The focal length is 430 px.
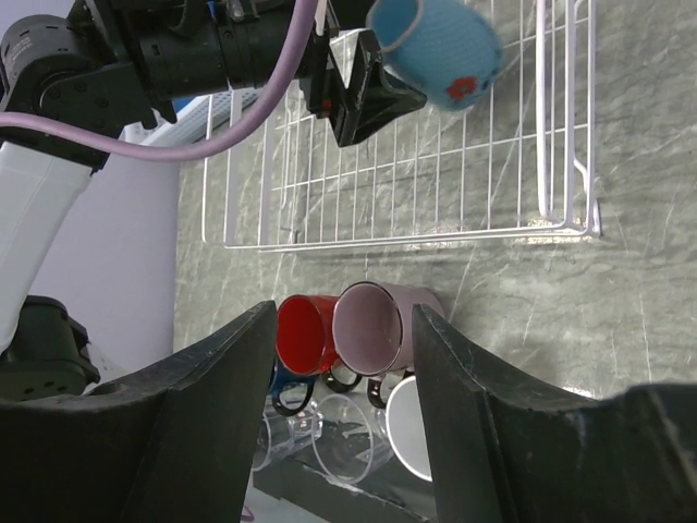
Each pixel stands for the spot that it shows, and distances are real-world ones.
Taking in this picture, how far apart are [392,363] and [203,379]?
1.038 ft

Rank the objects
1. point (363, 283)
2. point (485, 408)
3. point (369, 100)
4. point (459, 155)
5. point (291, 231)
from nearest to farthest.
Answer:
1. point (485, 408)
2. point (369, 100)
3. point (363, 283)
4. point (459, 155)
5. point (291, 231)

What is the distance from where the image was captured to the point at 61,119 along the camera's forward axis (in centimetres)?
24.3

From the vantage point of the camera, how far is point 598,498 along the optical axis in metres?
0.039

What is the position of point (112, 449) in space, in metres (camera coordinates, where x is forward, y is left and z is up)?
(0.053, 0.030, -0.024)

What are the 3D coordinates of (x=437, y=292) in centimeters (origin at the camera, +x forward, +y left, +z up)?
(45.5, -8.6, -3.5)

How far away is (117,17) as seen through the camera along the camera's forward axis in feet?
0.777

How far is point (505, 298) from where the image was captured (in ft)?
1.330

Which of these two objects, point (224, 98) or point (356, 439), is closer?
point (356, 439)

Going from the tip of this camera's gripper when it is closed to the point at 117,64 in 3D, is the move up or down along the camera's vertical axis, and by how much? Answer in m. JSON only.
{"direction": "up", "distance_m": 0.129}

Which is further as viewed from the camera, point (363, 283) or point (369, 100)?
point (363, 283)

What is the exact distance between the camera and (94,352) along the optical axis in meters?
0.426

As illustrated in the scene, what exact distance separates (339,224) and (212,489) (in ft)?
1.576

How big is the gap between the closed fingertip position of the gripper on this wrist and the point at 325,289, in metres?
0.422

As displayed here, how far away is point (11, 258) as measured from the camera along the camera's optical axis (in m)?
0.286

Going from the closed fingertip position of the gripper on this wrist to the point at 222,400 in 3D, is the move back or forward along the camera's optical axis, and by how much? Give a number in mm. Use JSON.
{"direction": "back", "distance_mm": 57}

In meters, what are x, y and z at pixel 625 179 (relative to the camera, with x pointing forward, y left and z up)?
(0.345, -0.219, 0.065)

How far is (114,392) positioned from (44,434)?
1.14 inches

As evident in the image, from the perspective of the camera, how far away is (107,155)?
0.275 m

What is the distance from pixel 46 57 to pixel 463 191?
1.154ft

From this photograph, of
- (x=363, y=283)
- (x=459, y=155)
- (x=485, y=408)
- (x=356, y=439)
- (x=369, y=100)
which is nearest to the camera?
(x=485, y=408)

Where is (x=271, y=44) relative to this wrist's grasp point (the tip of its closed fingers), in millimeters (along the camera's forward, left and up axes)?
(126, 50, 158)

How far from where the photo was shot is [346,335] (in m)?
0.436

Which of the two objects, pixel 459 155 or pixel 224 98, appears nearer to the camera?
pixel 459 155

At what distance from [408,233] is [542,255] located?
15.0cm

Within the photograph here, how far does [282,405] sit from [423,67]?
0.397m

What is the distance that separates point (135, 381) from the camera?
0.081 m
